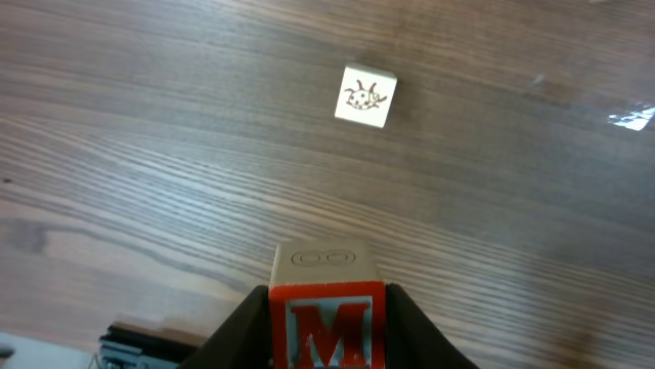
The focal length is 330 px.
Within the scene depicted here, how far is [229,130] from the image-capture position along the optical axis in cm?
27.0

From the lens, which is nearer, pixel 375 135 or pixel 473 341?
pixel 375 135

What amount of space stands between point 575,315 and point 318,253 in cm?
33.5

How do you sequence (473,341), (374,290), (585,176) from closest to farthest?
(374,290)
(585,176)
(473,341)

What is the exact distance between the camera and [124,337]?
37.7 centimetres

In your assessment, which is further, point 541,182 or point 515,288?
point 515,288

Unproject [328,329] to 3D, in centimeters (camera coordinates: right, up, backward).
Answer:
(0.0, -3.6, -8.3)

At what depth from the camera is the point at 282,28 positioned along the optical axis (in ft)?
0.77

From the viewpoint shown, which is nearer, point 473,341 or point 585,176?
point 585,176

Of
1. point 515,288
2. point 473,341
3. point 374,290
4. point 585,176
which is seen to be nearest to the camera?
point 374,290

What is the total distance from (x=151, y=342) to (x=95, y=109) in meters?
0.26

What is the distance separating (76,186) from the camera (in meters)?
0.31

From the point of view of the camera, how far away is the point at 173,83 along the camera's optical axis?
0.850 feet

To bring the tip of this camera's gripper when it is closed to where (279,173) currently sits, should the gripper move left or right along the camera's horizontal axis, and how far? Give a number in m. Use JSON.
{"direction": "left", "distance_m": 0.040}

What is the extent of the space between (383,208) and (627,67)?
0.20m

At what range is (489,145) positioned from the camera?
0.838 ft

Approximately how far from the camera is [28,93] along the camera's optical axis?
0.27m

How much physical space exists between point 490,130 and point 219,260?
26.8 centimetres

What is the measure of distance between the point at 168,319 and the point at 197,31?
0.30 metres

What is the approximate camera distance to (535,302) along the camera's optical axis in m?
0.31

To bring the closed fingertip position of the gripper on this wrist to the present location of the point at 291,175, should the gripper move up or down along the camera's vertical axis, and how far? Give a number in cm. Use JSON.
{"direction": "up", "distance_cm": 4.2}

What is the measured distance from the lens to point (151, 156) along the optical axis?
0.29m

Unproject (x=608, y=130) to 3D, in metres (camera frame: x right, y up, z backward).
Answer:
(0.207, 0.041, -0.243)

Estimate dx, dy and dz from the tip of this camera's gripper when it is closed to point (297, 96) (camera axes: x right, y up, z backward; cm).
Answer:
(-2.3, 10.2, -15.9)

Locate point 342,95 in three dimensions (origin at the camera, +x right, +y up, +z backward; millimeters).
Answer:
(8, 52, -192)

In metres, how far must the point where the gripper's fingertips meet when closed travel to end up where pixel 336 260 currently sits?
0.01

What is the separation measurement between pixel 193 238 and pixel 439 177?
0.758 feet
